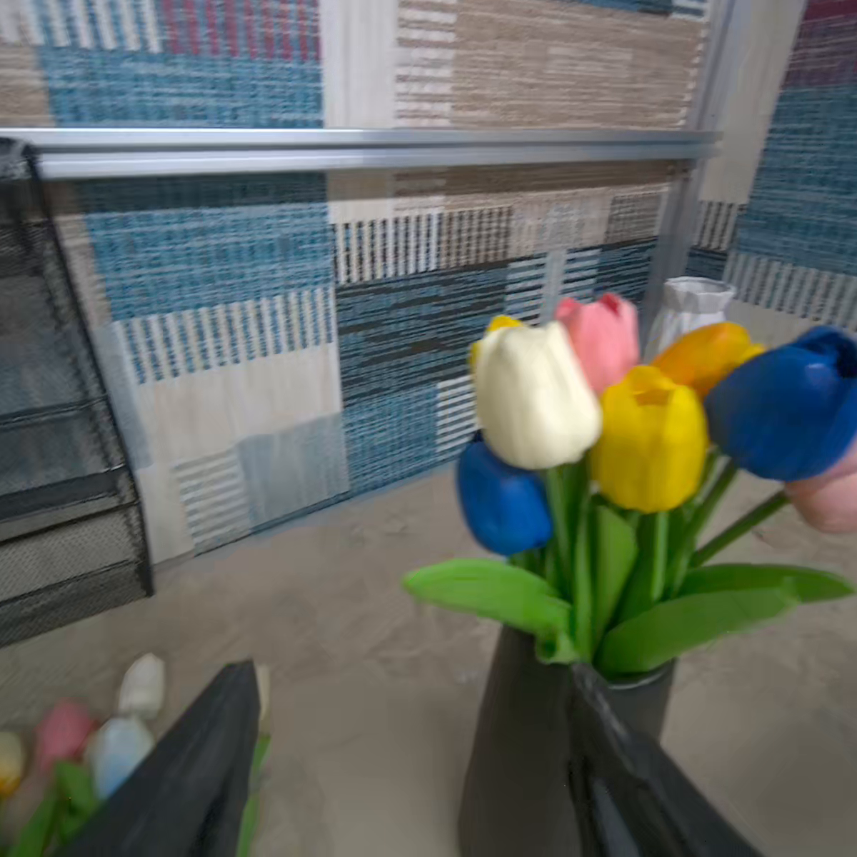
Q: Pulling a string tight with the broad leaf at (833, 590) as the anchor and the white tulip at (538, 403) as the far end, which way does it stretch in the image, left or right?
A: Left
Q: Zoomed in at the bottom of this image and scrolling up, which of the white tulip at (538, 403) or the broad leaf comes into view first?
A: The broad leaf
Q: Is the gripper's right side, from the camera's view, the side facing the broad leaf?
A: Yes
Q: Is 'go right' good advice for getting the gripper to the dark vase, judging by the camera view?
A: Yes
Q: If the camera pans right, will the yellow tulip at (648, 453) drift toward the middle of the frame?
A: Yes
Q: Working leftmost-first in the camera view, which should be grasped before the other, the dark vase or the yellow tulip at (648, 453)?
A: The dark vase
